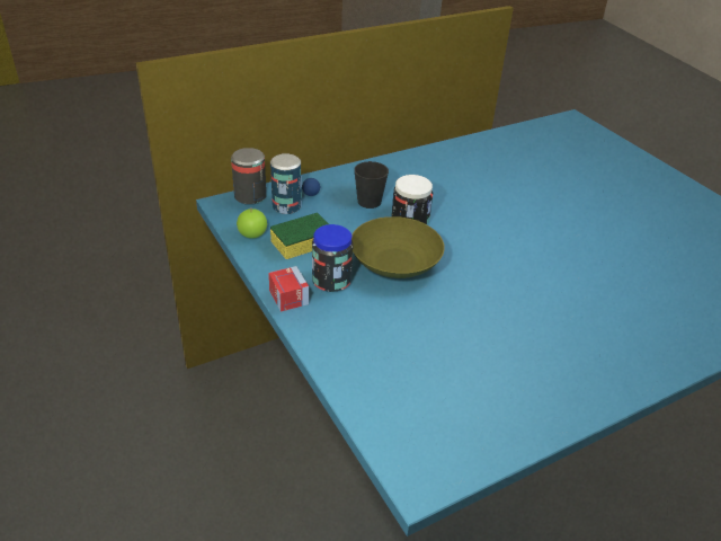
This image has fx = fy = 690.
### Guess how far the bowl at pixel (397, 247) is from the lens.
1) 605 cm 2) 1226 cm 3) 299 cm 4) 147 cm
4

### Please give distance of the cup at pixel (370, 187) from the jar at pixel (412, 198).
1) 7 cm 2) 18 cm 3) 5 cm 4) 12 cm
4

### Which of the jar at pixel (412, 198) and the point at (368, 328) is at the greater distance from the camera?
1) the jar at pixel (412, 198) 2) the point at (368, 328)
1

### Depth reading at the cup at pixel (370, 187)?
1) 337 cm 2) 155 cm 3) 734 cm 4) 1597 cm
2

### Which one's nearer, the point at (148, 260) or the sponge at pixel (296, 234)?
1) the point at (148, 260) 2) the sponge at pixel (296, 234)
2

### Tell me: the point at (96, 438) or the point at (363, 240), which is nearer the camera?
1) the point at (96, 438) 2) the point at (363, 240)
2

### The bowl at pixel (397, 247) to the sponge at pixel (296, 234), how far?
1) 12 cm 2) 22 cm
2

